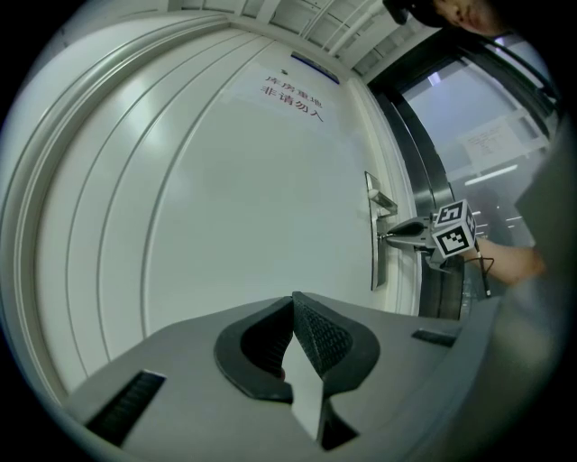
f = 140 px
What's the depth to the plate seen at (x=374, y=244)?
31.8 cm
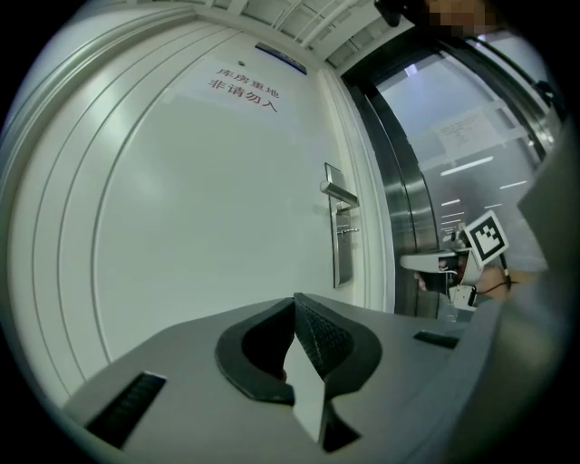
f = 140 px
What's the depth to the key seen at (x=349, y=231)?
35.0 cm
